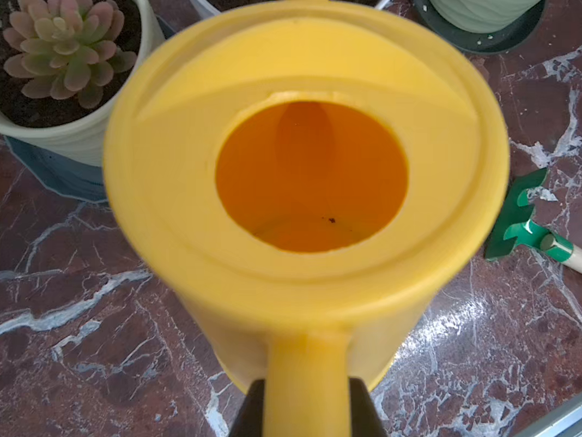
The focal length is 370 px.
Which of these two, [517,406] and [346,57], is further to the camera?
[517,406]

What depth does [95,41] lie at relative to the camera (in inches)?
7.87

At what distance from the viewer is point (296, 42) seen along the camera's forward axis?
0.089m

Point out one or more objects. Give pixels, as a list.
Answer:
- yellow watering can (307, 171)

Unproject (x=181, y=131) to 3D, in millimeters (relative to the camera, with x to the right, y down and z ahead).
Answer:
(-24, -18, 81)

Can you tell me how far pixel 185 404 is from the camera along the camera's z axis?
0.910 feet

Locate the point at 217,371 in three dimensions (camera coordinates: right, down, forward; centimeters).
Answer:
(-5.3, 10.4, 28.0)

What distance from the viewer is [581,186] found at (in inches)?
12.36

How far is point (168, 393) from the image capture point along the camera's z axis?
27.7 cm

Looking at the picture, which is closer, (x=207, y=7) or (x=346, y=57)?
(x=346, y=57)

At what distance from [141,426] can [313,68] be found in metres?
0.275

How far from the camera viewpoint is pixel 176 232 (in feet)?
0.231

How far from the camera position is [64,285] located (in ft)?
0.892

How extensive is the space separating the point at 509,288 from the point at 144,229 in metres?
0.319

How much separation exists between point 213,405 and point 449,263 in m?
0.257

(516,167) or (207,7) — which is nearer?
(207,7)

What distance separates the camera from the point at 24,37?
0.197m

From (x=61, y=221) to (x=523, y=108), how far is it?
38.5 cm
